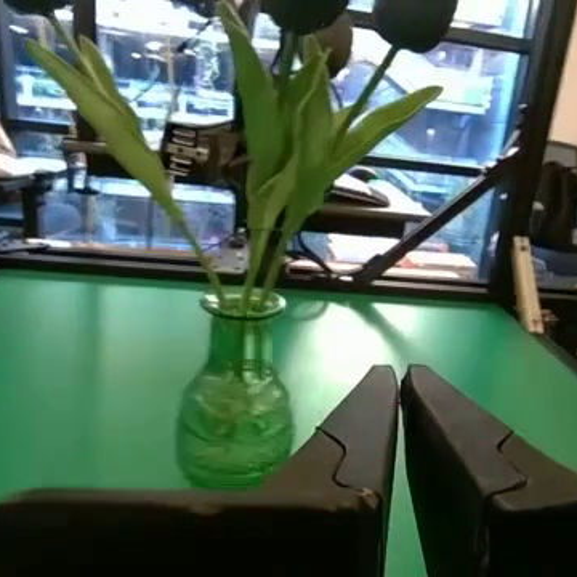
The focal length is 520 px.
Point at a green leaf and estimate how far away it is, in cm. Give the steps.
Pixel: (383, 121)
Opposite edges: (328, 165), (423, 88)
Apparent size = √((423 - 328)² + (165 - 88)²) = 122 px
True size ≈ 6.7 cm
Depth = focal length · true size / apparent size = 520 · 6.7 / 122 = 28.6 cm
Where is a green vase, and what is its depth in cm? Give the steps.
Pixel: (238, 411)
Opposite edges: (185, 391), (287, 391)
Apparent size = 287 - 185 = 102 px
True size ≈ 6.3 cm
Depth = focal length · true size / apparent size = 520 · 6.3 / 102 = 32.1 cm
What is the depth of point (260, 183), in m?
0.264
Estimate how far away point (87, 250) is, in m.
0.801
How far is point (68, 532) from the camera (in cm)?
3.4
